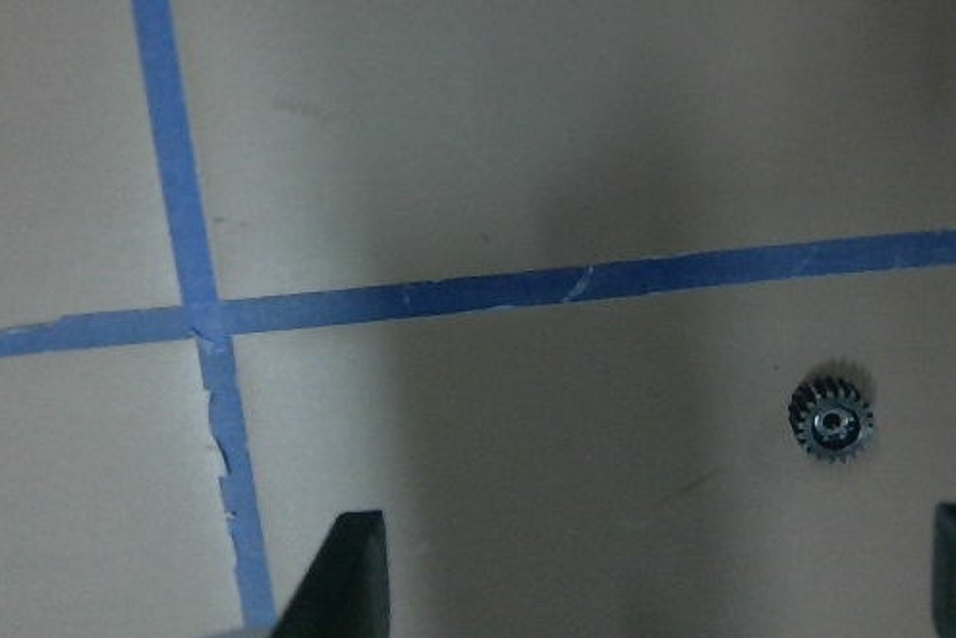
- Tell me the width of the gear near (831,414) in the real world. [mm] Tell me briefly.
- The estimated width of the gear near (831,414) is 22 millimeters.
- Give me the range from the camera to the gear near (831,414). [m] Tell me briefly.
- The range from the camera to the gear near (831,414) is 0.252 meters.
